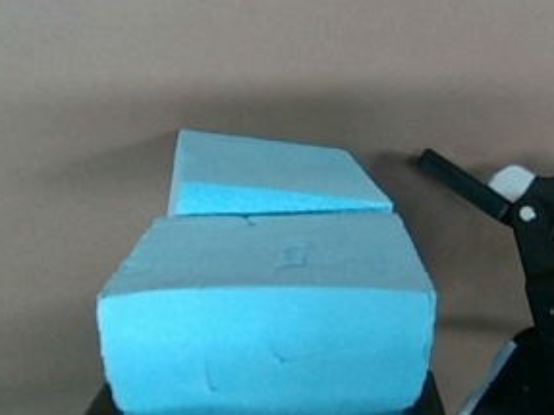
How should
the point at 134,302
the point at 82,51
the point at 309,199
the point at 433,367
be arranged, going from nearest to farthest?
the point at 134,302
the point at 309,199
the point at 82,51
the point at 433,367

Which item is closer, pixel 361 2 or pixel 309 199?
pixel 309 199

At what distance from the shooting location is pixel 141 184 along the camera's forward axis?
259 mm

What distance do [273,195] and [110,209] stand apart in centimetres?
8.6

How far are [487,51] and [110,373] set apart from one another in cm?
18.5

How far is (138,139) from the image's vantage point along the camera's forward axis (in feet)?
0.834

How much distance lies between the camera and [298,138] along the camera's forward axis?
26.3cm

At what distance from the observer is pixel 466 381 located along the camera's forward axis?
310 mm

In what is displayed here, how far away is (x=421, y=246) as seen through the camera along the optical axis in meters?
0.285

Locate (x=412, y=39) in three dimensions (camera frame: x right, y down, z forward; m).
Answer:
(0.048, -0.059, 0.258)

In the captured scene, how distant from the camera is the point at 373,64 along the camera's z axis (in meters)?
0.259

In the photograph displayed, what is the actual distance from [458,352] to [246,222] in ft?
0.515

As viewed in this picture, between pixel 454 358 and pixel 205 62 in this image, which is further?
pixel 454 358

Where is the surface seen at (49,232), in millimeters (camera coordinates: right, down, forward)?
(-77, 8, 260)

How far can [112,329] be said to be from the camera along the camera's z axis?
136 mm

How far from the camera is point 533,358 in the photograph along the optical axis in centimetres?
23.8

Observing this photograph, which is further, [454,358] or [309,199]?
[454,358]

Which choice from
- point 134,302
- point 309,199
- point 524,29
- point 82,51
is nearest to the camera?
point 134,302

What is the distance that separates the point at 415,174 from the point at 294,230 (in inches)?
4.45

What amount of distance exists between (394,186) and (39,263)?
12.7cm

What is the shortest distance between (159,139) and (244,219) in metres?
0.083

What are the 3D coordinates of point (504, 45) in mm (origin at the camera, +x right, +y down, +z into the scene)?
(83, -59, 264)

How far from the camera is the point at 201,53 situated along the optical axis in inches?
9.76
